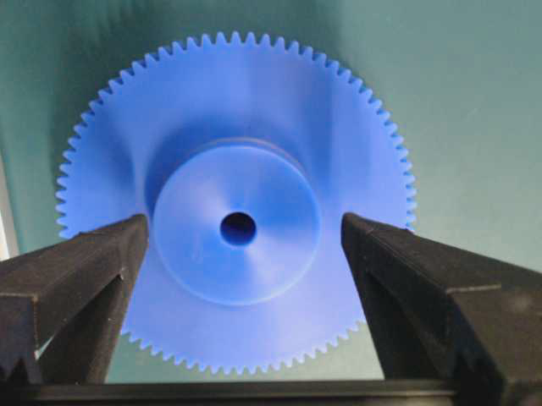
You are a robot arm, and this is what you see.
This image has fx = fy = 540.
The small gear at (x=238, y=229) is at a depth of 18.4 cm.
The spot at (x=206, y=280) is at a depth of 18.0 cm.
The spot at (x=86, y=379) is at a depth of 12.2 cm.
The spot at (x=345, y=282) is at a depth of 19.3 cm.
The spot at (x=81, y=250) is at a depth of 12.3 cm.
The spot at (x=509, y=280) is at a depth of 10.1 cm.
